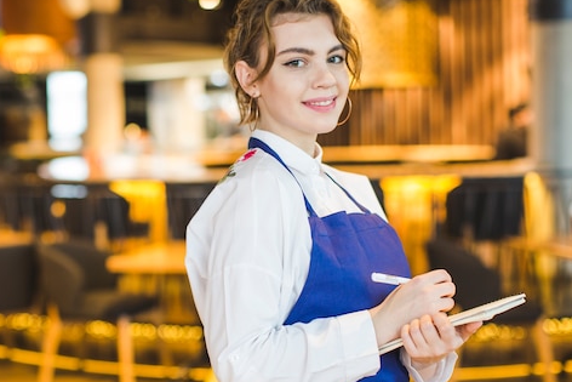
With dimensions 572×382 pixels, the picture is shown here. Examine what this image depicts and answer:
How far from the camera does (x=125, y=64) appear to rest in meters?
20.0

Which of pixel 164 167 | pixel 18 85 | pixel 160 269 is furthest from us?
pixel 18 85

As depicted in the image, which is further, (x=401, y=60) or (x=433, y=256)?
(x=401, y=60)

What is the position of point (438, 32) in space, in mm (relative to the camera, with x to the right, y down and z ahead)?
(2204, -2303, 13953)

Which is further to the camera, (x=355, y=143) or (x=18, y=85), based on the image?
(x=18, y=85)

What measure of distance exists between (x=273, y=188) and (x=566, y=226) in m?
7.35

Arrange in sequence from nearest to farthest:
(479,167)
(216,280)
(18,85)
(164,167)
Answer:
1. (216,280)
2. (479,167)
3. (164,167)
4. (18,85)

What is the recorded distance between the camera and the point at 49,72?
22.1m

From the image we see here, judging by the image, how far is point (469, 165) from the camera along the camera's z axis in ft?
38.2

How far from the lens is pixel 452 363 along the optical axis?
162cm

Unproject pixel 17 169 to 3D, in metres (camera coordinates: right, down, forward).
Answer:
(-4.73, -0.38, 16.72)

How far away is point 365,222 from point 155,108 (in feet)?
74.2

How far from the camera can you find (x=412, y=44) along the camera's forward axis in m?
13.6

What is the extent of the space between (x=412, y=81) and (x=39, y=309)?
843cm

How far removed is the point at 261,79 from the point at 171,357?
17.1 feet

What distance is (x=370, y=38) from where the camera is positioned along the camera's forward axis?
1317cm

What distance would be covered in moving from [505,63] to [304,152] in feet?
40.1

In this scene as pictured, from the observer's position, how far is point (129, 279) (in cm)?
801

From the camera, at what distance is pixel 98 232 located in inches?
344

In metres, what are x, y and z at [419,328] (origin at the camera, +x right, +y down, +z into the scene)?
(0.19, 0.20, 1.38)

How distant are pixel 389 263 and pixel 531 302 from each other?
4.32 meters

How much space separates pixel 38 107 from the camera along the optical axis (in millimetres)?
23609
